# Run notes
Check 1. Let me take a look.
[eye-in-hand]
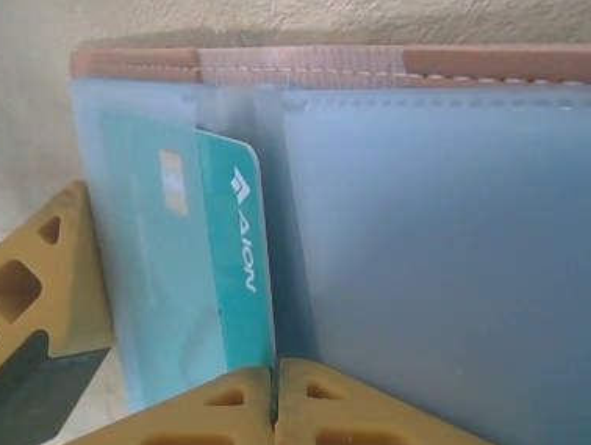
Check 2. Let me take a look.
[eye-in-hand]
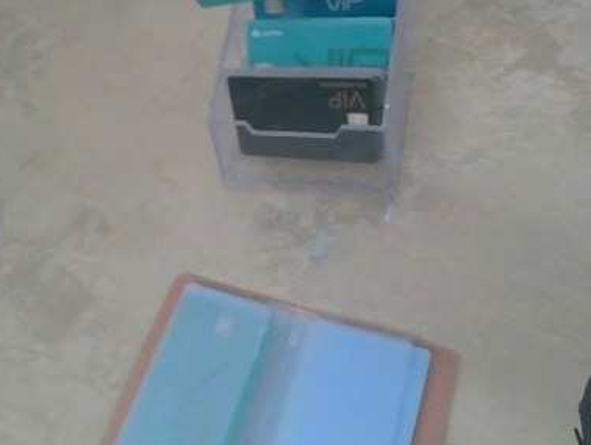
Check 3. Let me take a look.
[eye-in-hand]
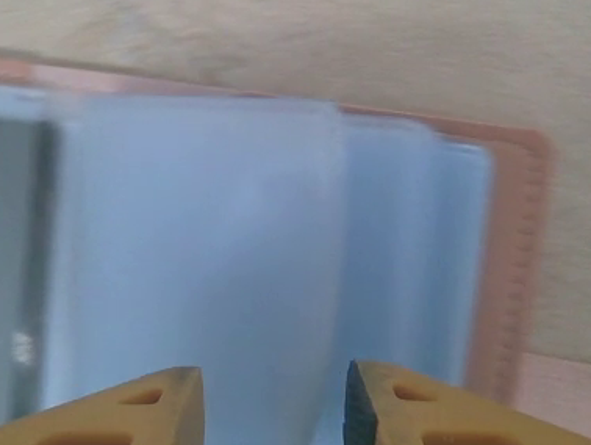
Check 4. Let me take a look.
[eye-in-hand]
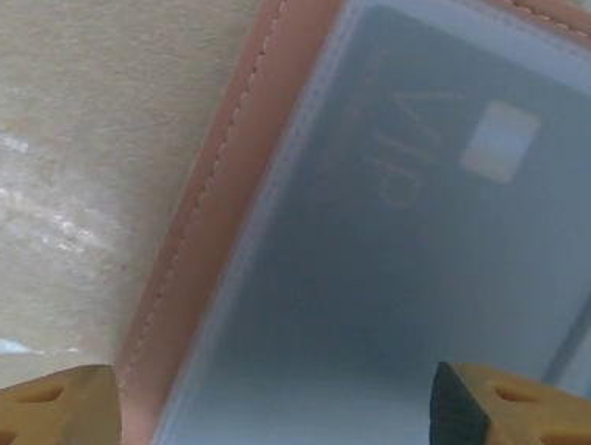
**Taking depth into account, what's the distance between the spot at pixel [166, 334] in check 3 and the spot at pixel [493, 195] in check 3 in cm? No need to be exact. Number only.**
7

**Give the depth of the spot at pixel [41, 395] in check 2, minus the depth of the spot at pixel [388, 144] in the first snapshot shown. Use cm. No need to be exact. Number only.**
27

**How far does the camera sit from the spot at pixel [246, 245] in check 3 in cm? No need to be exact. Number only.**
11

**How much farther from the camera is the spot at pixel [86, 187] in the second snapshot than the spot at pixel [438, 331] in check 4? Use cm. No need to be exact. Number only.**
30

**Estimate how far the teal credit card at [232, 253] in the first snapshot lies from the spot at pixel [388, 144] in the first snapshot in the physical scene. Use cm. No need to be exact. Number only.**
3

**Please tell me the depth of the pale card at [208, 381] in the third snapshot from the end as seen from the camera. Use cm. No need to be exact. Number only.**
32

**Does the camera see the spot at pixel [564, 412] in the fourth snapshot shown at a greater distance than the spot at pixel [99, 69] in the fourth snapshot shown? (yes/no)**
no

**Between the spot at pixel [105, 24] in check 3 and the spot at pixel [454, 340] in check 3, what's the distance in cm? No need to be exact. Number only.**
9

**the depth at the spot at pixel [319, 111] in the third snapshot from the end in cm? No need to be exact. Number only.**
34

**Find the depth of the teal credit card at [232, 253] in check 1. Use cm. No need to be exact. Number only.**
10

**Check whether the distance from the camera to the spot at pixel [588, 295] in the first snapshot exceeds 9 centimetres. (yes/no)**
no

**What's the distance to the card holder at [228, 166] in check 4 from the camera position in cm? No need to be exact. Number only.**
10

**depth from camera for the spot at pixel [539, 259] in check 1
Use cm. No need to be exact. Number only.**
7

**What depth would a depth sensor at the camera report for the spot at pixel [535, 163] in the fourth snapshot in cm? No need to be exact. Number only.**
10

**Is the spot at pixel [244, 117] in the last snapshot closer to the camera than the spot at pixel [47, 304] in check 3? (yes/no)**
yes

